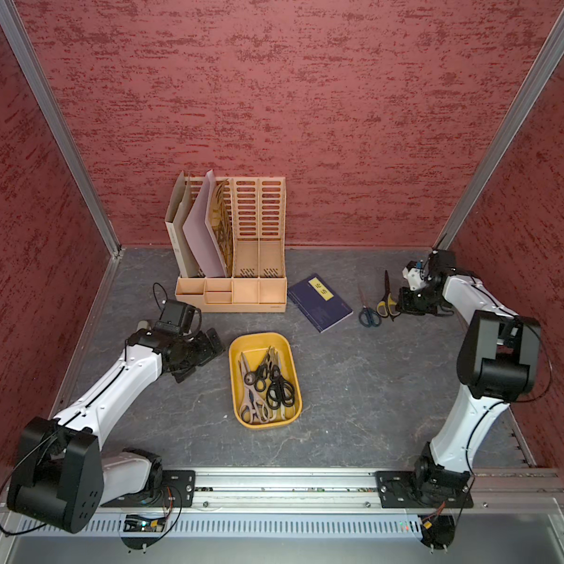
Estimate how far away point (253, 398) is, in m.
0.866
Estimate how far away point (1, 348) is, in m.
0.736
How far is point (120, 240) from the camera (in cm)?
125.7
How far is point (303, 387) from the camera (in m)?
0.910
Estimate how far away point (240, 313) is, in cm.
105.5
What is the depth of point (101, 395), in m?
0.481
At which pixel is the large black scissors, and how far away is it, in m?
(279, 392), 0.857 m
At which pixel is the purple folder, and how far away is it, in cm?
(197, 230), 95.7 cm
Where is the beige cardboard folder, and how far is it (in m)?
(181, 247), 0.929 m
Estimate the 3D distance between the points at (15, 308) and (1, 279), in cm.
7.7
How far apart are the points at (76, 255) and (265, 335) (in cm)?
61.9
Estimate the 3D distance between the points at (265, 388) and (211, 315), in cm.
28.5
